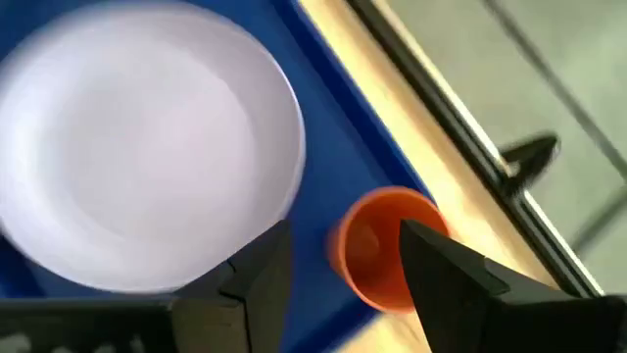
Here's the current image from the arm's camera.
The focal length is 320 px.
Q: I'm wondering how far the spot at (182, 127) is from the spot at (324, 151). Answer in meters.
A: Close to 0.139 meters.
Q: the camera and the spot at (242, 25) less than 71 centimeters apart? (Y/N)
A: Y
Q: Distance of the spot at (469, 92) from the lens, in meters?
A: The spot at (469, 92) sits about 0.379 meters away.
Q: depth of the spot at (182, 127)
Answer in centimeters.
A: The depth is 30.1 centimeters.
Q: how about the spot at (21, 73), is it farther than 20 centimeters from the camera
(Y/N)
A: Y
